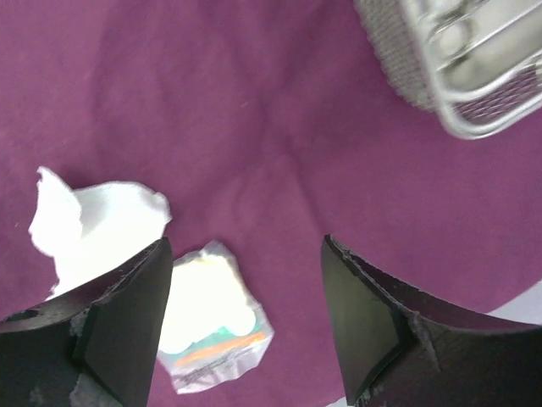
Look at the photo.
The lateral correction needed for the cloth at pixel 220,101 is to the left.
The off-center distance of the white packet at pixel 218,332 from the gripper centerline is 2.3 cm left.
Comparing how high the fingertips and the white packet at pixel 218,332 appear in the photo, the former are higher.
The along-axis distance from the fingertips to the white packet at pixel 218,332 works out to 2.0 cm.
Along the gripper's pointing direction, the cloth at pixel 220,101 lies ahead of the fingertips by 10.8 cm.
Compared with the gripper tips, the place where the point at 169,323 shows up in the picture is lower.
